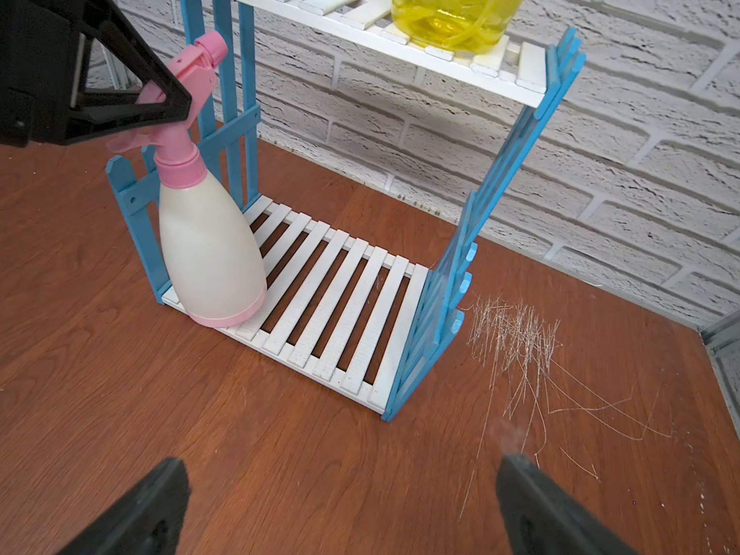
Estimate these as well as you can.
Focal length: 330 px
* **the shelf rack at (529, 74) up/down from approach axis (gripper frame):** 11 centimeters up
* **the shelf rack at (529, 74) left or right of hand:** right
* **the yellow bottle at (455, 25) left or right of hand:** right
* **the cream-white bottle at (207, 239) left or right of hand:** left
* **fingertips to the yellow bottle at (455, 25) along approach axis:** 21 centimeters
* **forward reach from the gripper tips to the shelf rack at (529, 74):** 20 centimeters
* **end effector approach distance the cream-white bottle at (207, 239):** 21 centimeters
